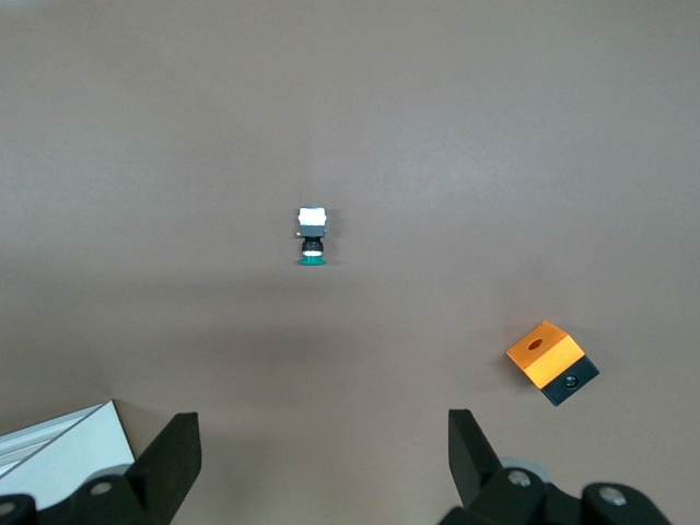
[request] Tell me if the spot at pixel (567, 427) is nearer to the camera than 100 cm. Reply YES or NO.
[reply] YES
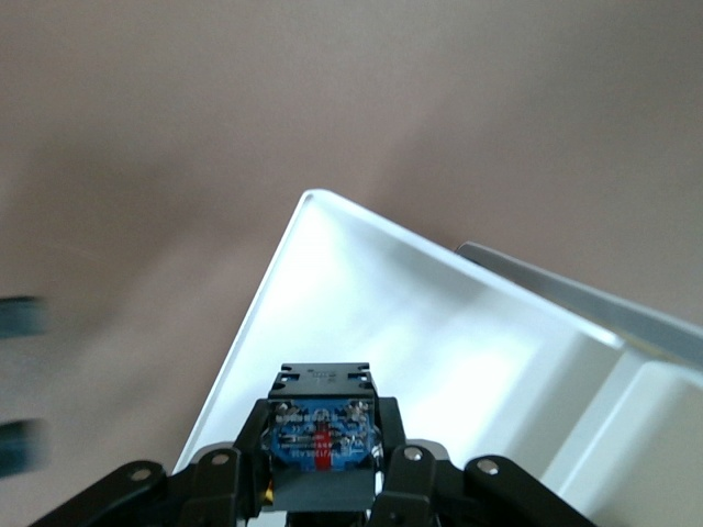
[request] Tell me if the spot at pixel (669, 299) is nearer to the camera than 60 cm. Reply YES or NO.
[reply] YES
